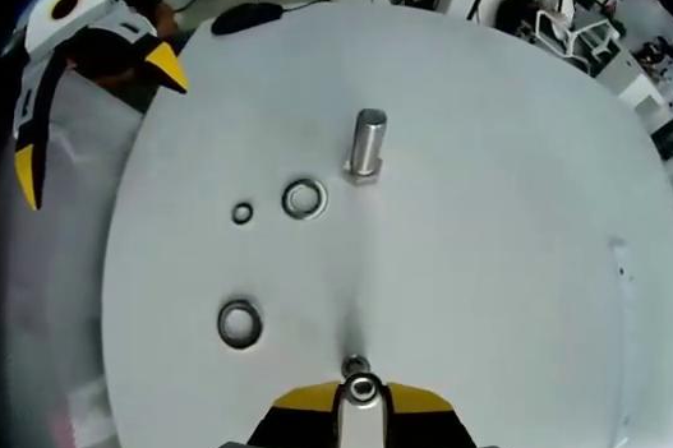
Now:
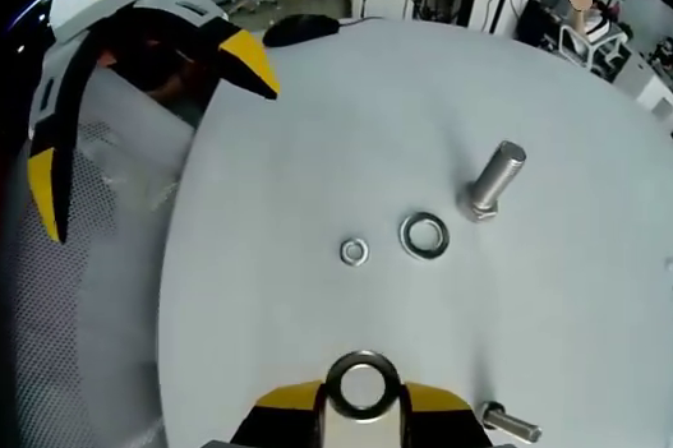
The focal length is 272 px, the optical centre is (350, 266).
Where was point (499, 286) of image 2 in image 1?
[375, 246]
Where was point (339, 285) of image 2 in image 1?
[227, 241]
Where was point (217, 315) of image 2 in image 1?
[141, 268]
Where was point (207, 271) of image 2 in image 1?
[137, 232]
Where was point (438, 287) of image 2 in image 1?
[311, 244]
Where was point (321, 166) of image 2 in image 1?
[229, 142]
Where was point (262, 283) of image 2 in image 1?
[173, 241]
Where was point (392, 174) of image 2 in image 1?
[287, 146]
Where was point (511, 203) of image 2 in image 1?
[403, 170]
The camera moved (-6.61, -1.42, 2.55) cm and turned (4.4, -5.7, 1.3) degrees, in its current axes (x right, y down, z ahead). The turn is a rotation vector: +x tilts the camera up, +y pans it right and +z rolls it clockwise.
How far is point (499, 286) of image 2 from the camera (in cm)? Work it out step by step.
Match in image 1: (375, 246)
Lens distortion: too large to triangulate
Depth ~ 16.8 cm
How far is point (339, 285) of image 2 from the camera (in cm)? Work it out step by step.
Match in image 1: (227, 241)
Lens distortion: too large to triangulate
Depth ~ 17.2 cm
